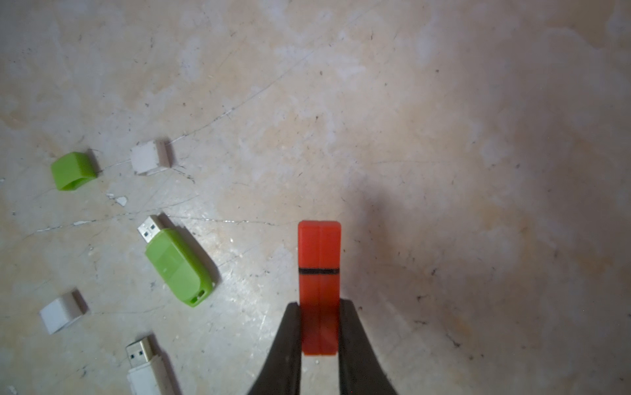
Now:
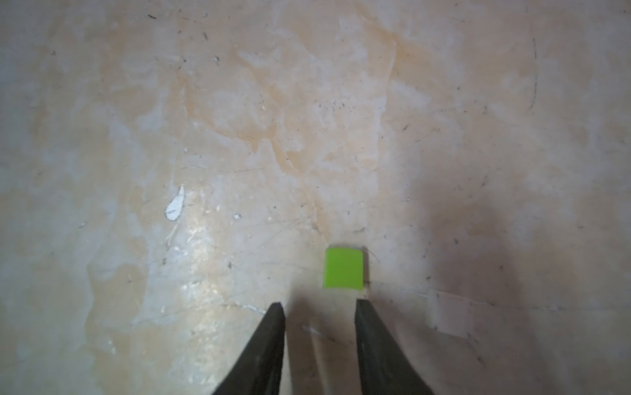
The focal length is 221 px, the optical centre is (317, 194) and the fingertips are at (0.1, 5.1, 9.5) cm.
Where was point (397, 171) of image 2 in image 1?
[88, 77]
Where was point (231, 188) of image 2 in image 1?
out of view
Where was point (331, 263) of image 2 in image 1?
[55, 173]
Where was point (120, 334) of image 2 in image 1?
out of view
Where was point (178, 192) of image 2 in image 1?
out of view
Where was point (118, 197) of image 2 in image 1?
out of view
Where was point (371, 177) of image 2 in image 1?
[73, 94]
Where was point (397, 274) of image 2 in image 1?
[117, 153]
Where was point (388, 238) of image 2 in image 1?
[101, 132]
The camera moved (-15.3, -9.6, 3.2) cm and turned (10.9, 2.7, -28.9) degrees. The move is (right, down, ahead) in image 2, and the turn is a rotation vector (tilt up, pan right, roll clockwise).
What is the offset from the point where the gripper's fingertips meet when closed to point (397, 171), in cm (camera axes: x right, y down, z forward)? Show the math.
Match in image 1: (88, 77)
Lens distortion: small
Corrected for the turn = (88, 77) rotated by (-10.9, -2.7, 28.9) degrees = (165, 34)
Disparity in x = 165 - 397 = -232 px
Pixels from centre = 165 - 317 = -152 px
Depth = (focal length × move right - pixels from centre × move ahead) / disparity = (221 × (-15.3) - (-152) × 3.2) / (-232) = (-3381.3 - (-486.4)) / (-232) = -2894.9 / (-232) = 12.5 cm
Right of the camera = (x - centre x) × depth / focal length = (397 - 317) × 12.5 / 221 = 4.5 cm
Down from the camera = (y - centre y) × depth / focal length = (171 - 194) × 12.5 / 221 = -1.3 cm
Offset = (right, down, depth) - fingertips = (4.5, -1.3, 12.5) - (0.1, 5.1, 9.5) = (4.4, -6.4, 3.0) cm
Is that point where the fingertips would close? no
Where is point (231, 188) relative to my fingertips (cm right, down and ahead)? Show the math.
Match in image 1: out of view, so can't triangulate
Estimated depth ≈ 11.8 cm
Right of the camera = (x - centre x) × depth / focal length = (231 - 317) × 11.8 / 221 = -4.6 cm
Down from the camera = (y - centre y) × depth / focal length = (188 - 194) × 11.8 / 221 = -0.3 cm
Offset = (right, down, depth) - fingertips = (-4.6, -0.3, 11.8) - (0.1, 5.1, 9.5) = (-4.7, -5.4, 2.3) cm
Is that point where the fingertips would close? no
